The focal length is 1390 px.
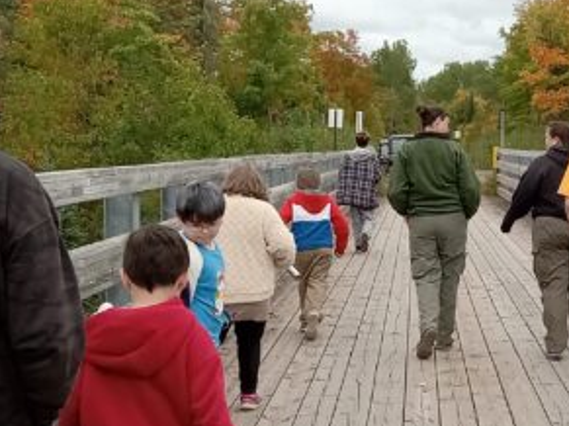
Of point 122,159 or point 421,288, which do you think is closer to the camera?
point 421,288

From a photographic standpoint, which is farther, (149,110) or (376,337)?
(149,110)

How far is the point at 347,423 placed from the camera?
721 centimetres

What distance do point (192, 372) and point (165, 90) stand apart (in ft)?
77.4

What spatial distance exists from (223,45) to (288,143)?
26.1 m

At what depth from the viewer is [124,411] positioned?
353cm

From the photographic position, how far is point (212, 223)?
5.72 meters

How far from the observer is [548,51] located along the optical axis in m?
34.8

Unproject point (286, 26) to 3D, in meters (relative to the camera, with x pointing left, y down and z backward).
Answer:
(-0.12, -8.18, -61.44)

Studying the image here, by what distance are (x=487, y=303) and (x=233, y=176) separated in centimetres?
523

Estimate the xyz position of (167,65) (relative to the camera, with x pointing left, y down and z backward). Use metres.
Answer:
(2.48, -3.15, -30.24)

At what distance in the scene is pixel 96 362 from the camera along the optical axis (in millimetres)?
3551

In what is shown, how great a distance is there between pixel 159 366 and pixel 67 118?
2824 centimetres

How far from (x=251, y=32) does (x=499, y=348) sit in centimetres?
5221

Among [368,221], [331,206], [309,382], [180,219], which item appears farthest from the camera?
[368,221]

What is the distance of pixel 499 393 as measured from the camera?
26.2 ft

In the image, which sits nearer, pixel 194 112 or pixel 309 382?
pixel 309 382

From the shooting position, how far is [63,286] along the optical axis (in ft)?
9.33

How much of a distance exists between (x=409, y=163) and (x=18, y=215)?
7.34 metres

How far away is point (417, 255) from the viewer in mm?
9882

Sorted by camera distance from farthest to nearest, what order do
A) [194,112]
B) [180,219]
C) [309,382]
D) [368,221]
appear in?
[194,112], [368,221], [309,382], [180,219]

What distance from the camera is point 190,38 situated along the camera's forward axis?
6058cm

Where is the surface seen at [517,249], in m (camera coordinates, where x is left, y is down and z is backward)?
(-3.13, 0.49, -18.58)
